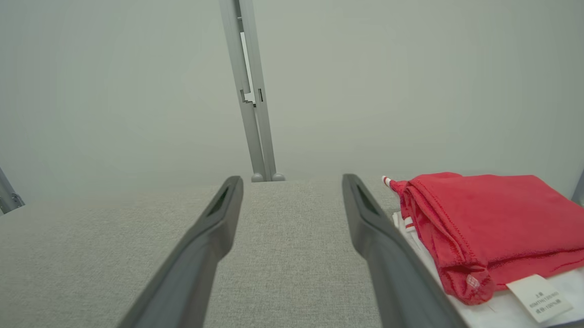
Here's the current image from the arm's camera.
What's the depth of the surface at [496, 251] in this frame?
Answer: ~21.1 cm
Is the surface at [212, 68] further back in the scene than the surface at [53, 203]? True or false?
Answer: True
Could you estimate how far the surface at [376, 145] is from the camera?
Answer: ~73.8 cm
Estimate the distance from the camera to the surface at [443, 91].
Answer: ~66.4 cm
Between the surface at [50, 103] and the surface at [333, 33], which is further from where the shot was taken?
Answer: The surface at [50, 103]
